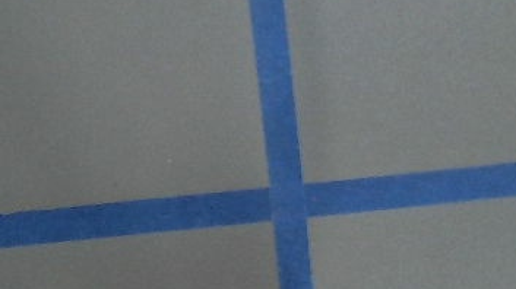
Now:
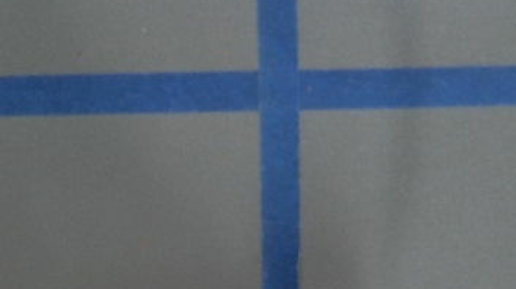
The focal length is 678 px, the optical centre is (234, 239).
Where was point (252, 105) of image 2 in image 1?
[266, 217]
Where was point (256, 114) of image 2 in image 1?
[270, 224]
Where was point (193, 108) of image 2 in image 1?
[216, 223]
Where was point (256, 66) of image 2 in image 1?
[267, 183]
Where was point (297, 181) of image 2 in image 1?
[310, 278]
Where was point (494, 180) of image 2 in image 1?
[478, 263]
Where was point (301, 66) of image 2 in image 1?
[305, 180]
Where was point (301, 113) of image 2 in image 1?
[309, 219]
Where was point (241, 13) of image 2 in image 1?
[251, 140]
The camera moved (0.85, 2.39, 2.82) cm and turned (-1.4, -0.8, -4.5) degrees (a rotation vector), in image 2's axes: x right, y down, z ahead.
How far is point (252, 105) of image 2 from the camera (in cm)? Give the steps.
Same point in image 1: (266, 217)
Lens distortion: small
Corrected for the turn = (266, 217) rotated by (1.4, 0.8, 4.5) degrees = (278, 203)
Disparity in y = 203 − 105 = 98 px
Pixels from centre = 203 − 239 = -36 px
Depth = (focal length × move down − pixels from centre × move ahead) / disparity = (678 × 2.39 − (-36) × 2.82) / 98 = (1620.42 − (-101.52)) / 98 = 1721.94 / 98 = 17.6 cm
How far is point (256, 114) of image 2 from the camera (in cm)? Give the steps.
Same point in image 1: (270, 224)
Lens distortion: small
Corrected for the turn = (270, 224) rotated by (1.4, 0.8, 4.5) degrees = (281, 211)
Disparity in y = 211 − 114 = 97 px
Pixels from centre = 211 − 239 = -28 px
Depth = (focal length × move down − pixels from centre × move ahead) / disparity = (678 × 2.39 − (-28) × 2.82) / 97 = (1620.42 − (-78.96)) / 97 = 1699.38 / 97 = 17.5 cm
